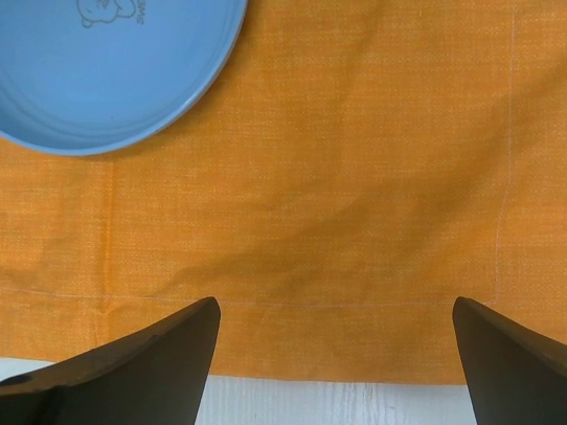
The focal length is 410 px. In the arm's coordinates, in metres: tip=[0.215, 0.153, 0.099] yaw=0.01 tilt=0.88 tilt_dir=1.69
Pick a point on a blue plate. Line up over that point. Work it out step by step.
Blue plate: at (98, 73)
Where the gripper would land: (352, 285)
Gap right in the picture ~ -0.155 m
Gap up in the picture ~ 0.129 m
Picture right, in the arm's axes = (cos(yaw), sin(yaw)) = (cos(0.01), sin(0.01)) = (1.000, 0.010)
Picture up, in the arm's axes = (-sin(yaw), cos(yaw)) = (-0.010, 1.000)
Move = gap right * picture right + gap up * picture up = -0.155 * (1.000, 0.010) + 0.129 * (-0.010, 1.000) = (-0.156, 0.127) m
Target = tip + move = (0.215, 0.153) + (-0.156, 0.127) = (0.059, 0.280) m
Length of the move = sqrt((-0.156)**2 + 0.127**2) = 0.201 m
Lined up before moving (within 0.02 m)? 0.201 >= 0.02, so no
